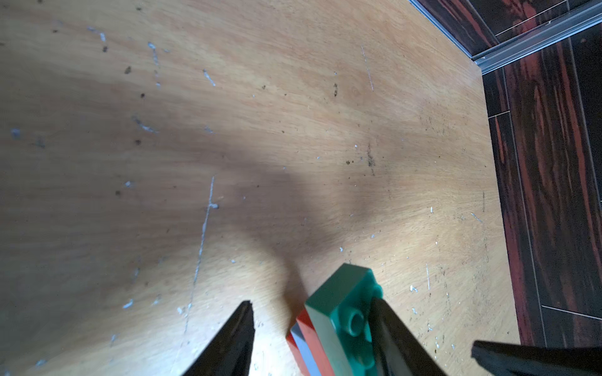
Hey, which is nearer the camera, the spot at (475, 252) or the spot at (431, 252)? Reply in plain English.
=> Looks like the spot at (431, 252).
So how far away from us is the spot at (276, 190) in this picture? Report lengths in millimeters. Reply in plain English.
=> The spot at (276, 190) sits about 160 mm away.
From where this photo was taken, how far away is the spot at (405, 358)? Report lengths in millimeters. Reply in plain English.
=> Approximately 62 mm.
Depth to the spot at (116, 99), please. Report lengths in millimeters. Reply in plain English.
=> Roughly 111 mm.
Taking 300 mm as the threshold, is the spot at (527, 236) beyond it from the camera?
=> yes
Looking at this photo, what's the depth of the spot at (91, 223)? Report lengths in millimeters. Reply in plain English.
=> Approximately 101 mm.
